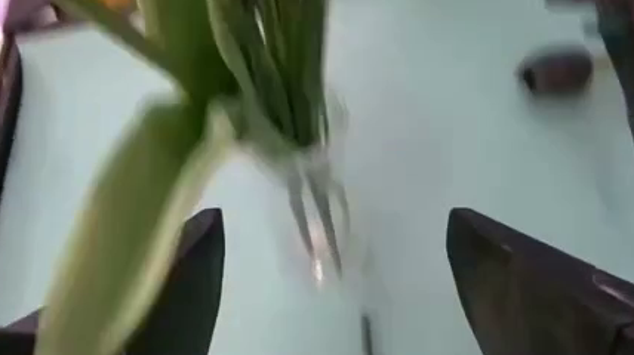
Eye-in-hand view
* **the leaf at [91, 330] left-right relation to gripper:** Left
